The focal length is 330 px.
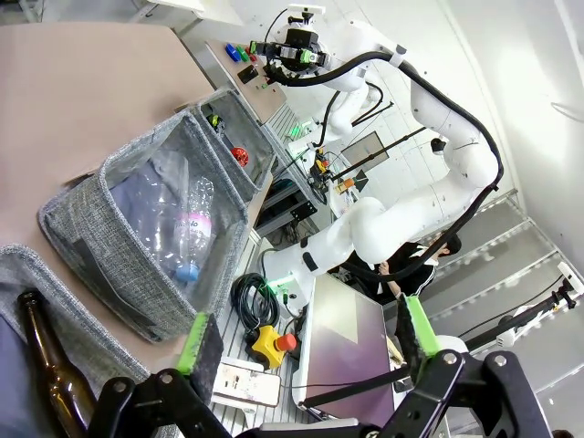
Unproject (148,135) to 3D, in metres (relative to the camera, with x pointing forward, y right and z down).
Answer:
(0.358, -0.171, -0.105)

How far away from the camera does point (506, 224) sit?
3509mm

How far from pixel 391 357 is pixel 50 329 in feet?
4.185

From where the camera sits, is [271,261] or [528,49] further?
[528,49]

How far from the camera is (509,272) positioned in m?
3.131

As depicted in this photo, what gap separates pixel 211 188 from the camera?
0.566 meters

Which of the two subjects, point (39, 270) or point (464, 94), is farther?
point (464, 94)

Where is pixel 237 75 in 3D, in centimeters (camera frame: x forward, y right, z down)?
(185.5, -33.5, -90.3)

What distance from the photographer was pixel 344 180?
2683 mm

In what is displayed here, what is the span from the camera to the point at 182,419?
0.257 ft

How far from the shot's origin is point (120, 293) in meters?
0.311

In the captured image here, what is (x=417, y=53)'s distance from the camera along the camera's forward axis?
285.0 centimetres

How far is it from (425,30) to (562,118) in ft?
5.141

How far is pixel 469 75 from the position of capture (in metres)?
2.865

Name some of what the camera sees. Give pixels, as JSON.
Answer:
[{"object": "red can", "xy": [239, 153]}]

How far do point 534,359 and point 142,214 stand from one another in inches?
128.61

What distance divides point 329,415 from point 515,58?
3.048m

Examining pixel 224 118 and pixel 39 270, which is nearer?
pixel 39 270
